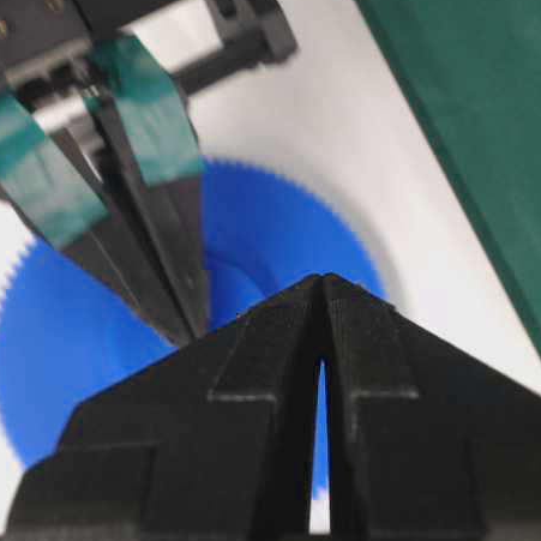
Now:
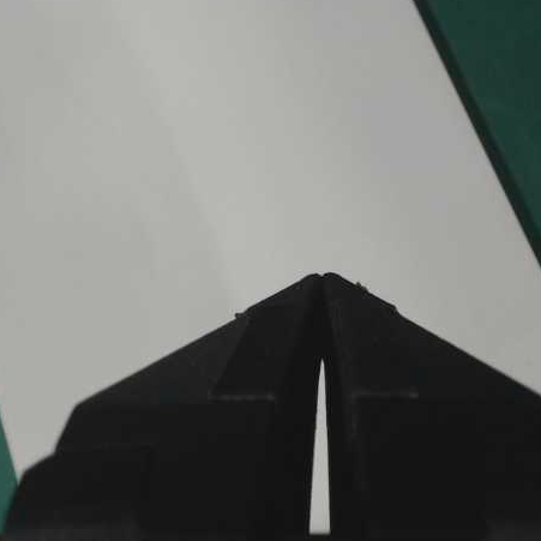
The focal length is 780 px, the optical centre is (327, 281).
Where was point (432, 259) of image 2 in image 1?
[379, 251]
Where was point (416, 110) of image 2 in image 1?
[358, 104]
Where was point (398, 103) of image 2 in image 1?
[340, 98]
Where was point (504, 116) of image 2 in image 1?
[446, 106]
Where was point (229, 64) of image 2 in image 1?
[170, 65]
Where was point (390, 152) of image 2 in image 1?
[333, 147]
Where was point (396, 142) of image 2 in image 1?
[339, 136]
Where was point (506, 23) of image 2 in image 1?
[445, 13]
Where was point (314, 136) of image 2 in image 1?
[257, 133]
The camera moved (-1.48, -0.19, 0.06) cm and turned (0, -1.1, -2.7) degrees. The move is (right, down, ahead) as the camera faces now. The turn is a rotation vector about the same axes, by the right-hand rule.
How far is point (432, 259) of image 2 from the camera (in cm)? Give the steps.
Match in image 1: (379, 251)
Lens distortion: small
Without the rotation = (379, 251) rotated by (0, 1.1, 2.7) degrees = (395, 254)
Disparity in x = 395 - 432 = -37 px
Pixels from centre = 395 - 327 = 68 px
Depth = (focal length · move right - pixels from centre · move ahead) / disparity = (780 · (-1.48) - 68 · 0.06) / (-37) = (-1154.4 - 4.08) / (-37) = -1158.48 / (-37) = 31.3 cm
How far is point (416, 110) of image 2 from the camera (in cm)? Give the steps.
Match in image 1: (358, 104)
Lens distortion: small
Without the rotation = (358, 104) rotated by (0, 1.1, 2.7) degrees = (381, 106)
Disparity in x = 381 - 416 = -35 px
Pixels from centre = 381 - 327 = 54 px
Depth = (focal length · move right - pixels from centre · move ahead) / disparity = (780 · (-1.48) - 54 · 0.06) / (-35) = (-1154.4 - 3.24) / (-35) = -1157.64 / (-35) = 33.1 cm
